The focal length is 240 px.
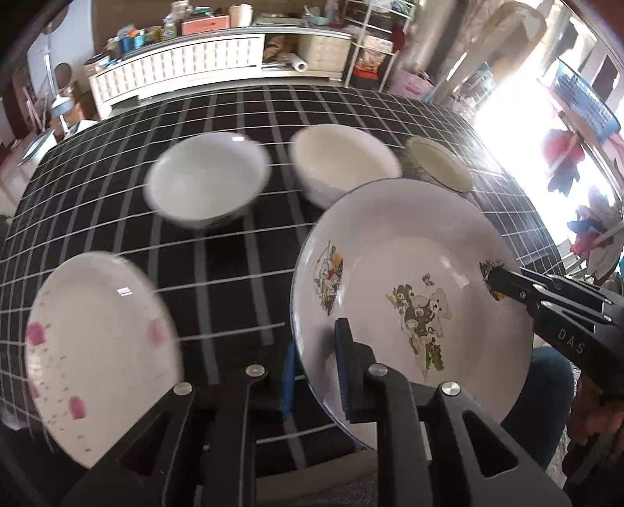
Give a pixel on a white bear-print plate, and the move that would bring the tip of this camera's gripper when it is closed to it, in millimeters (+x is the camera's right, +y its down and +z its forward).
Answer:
(410, 281), offset (64, -21, 21)

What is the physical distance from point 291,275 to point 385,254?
0.10 meters

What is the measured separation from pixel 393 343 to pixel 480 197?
0.36 meters

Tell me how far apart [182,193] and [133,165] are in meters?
0.14

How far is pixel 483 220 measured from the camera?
153 mm

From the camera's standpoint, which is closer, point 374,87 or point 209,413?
point 209,413

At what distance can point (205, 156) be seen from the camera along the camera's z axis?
21.5cm

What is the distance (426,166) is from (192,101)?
0.42m

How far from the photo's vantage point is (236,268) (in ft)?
0.69

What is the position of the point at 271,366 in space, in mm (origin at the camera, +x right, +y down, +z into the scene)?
(-16, 39, 81)

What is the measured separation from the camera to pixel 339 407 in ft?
0.30

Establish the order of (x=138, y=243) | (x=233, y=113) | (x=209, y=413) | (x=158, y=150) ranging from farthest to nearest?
1. (x=233, y=113)
2. (x=158, y=150)
3. (x=138, y=243)
4. (x=209, y=413)

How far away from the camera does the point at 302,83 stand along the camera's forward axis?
1287mm

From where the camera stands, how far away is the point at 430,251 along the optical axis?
162 millimetres

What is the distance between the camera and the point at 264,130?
1.010 ft

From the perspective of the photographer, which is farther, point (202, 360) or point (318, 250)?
point (202, 360)

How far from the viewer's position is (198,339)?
0.17 m

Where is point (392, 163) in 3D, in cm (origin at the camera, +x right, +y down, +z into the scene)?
(8.4, -10.7, 23.4)
